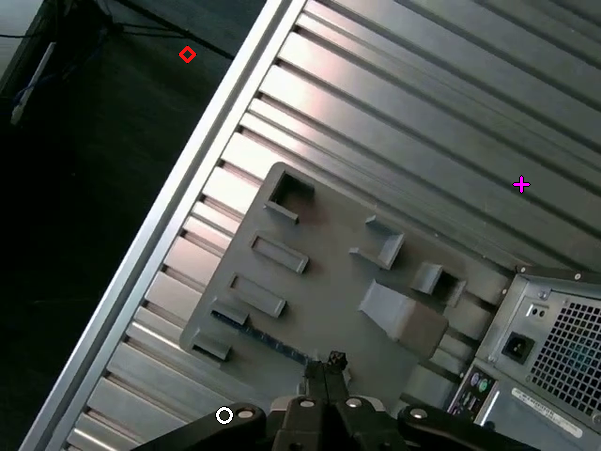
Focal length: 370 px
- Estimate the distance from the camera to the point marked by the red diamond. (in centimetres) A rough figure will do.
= 121
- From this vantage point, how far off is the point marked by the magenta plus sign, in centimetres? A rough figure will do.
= 38
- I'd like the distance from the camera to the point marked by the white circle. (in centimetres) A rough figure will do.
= 10
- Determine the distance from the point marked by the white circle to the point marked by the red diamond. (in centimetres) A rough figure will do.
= 132
